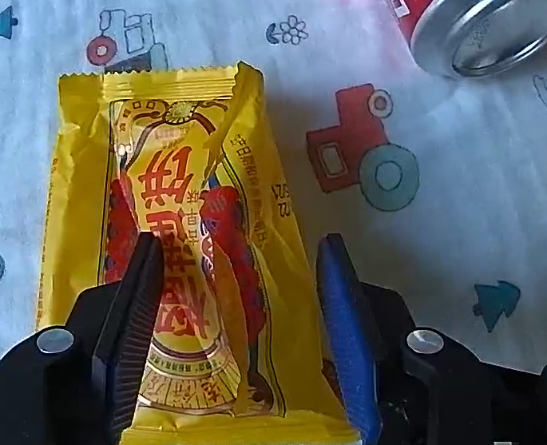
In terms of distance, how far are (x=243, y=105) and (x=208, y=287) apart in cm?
4.5

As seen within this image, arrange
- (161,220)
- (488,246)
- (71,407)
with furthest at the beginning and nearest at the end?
(488,246) → (161,220) → (71,407)

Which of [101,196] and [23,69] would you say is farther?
[23,69]

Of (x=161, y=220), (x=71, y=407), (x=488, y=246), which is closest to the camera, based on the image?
(x=71, y=407)

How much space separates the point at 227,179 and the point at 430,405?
67 millimetres

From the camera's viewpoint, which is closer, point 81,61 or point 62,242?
point 62,242

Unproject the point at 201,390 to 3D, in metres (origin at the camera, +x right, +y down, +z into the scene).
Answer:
(-0.016, 0.040, 0.111)

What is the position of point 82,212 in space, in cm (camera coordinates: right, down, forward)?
(-4.8, -0.1, 11.8)

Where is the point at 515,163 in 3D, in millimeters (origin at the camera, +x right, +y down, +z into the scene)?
(86, -17, 160)

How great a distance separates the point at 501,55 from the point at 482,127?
27 mm

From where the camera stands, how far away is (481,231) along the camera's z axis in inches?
5.93

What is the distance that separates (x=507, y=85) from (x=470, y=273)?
0.249 ft

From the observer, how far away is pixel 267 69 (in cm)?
16.0

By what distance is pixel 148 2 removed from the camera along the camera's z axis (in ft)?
0.535

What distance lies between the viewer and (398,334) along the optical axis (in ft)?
0.287

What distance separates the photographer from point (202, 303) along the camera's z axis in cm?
11.1

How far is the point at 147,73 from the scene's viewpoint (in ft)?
0.407

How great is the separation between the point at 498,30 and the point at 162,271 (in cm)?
11.8

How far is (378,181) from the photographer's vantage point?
0.498ft

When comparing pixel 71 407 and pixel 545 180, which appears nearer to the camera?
pixel 71 407

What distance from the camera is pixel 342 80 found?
0.161 metres

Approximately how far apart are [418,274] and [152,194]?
0.081 m

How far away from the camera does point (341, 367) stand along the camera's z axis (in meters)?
0.094
